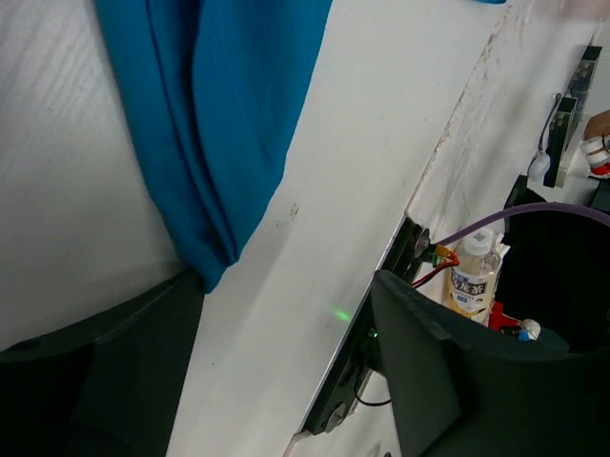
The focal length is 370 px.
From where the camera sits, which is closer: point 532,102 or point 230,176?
point 230,176

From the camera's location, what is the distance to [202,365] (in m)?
0.178

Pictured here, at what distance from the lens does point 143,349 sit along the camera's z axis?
92mm

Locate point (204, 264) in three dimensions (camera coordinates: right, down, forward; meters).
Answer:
(-0.037, 0.011, 0.142)

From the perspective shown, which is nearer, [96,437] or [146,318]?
[96,437]

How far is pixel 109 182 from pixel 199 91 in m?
0.038

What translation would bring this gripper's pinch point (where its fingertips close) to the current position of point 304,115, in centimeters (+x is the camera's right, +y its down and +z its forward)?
(0.7, -7.0, 1.7)

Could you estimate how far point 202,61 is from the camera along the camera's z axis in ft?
0.355

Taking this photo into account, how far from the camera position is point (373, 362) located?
0.314 meters

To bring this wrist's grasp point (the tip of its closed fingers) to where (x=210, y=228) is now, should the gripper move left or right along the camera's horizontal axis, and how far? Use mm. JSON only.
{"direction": "left", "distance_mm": 28}

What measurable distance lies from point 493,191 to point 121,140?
55.2cm

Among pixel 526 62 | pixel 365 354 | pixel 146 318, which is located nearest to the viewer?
pixel 146 318

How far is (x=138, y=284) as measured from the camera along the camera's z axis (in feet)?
0.434

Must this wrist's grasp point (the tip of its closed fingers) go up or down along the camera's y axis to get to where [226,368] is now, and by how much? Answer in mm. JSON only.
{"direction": "down", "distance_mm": 53}

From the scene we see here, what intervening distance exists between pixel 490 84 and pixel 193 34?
1.086 ft

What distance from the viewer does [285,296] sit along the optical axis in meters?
0.213

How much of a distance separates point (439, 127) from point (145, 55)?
0.815 ft

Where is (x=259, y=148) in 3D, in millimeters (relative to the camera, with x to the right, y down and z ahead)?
(-15, -31, 135)

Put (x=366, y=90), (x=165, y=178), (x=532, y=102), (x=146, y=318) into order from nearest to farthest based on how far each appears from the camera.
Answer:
1. (x=146, y=318)
2. (x=165, y=178)
3. (x=366, y=90)
4. (x=532, y=102)

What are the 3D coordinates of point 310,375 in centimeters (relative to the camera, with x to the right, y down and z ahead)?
(0.7, 10.8, 28.4)

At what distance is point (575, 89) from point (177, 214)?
0.920 metres

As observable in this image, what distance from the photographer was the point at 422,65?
0.233 m

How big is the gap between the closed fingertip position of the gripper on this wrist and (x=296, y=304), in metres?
0.081

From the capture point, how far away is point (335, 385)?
1.065 ft

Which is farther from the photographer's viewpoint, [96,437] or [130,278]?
[130,278]

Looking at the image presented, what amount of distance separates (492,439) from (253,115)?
0.368 feet

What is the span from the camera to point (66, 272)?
111 mm
